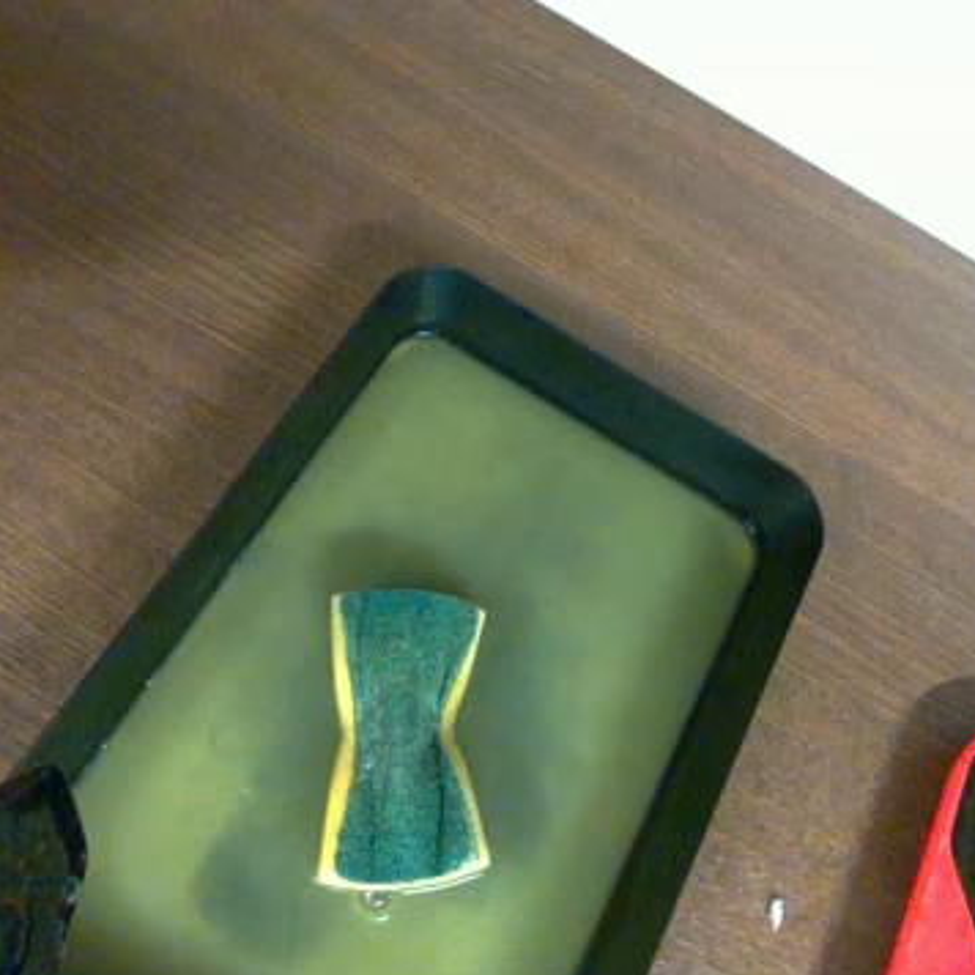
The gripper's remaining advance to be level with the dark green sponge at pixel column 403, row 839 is 5 inches.
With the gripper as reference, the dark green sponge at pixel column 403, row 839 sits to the left.
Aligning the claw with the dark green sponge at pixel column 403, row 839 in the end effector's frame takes 1 inch left and 6 inches down.
